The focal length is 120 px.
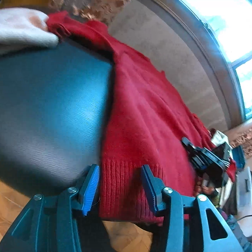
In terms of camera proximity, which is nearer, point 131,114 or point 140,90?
point 131,114

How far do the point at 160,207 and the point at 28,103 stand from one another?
0.161 metres

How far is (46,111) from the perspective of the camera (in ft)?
0.374

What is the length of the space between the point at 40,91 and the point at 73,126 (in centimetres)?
6.5

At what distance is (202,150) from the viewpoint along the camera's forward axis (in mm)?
257

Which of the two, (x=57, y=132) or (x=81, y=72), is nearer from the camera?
(x=57, y=132)

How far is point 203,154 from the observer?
25.2 centimetres

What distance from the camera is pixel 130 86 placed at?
0.681 feet

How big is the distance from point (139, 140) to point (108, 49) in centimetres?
24.7

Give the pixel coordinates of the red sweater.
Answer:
[147, 124]

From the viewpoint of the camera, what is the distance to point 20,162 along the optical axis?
7.4 centimetres

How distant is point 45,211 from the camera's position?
4.9 cm

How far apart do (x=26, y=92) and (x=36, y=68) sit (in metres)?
0.050

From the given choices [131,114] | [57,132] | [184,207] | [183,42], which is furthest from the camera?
[183,42]

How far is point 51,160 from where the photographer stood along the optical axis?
97 mm

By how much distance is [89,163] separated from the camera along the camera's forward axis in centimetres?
12.2

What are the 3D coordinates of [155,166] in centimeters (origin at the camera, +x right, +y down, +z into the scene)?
(3.5, 4.6, 12.8)

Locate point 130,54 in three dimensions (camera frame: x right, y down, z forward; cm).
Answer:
(1.6, -23.1, 33.7)
